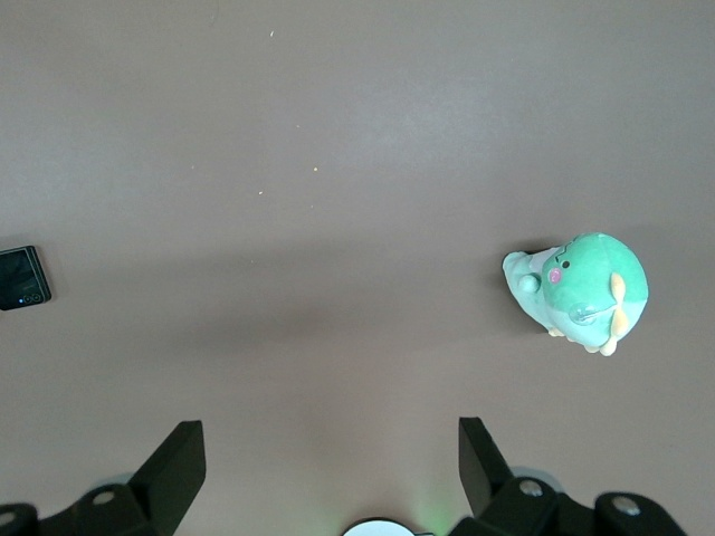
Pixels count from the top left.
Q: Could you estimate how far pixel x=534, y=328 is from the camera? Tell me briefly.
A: The depth is 24.8 inches.
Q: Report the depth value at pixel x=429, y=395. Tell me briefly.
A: Maybe 25.8 inches.
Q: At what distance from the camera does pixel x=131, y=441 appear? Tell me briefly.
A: About 26.7 inches from the camera.
